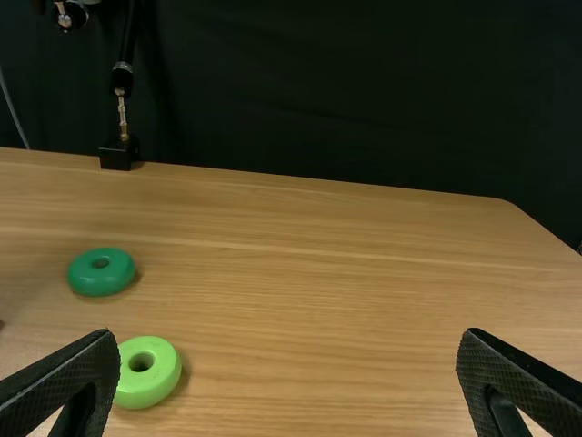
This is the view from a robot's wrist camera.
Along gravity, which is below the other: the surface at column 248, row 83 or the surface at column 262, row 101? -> The surface at column 262, row 101.
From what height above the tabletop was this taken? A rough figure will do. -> 241 millimeters.
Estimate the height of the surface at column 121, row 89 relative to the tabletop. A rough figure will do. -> 115 millimeters.
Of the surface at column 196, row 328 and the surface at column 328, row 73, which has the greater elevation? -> The surface at column 328, row 73.
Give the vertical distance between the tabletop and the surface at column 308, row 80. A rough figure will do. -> 150 millimeters.
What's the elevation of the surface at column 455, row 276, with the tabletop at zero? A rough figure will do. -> 0 millimeters.
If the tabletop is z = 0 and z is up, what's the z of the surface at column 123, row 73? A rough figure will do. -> 137 millimeters.
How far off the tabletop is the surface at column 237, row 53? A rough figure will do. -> 179 millimeters.
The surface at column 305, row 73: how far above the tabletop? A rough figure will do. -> 161 millimeters.
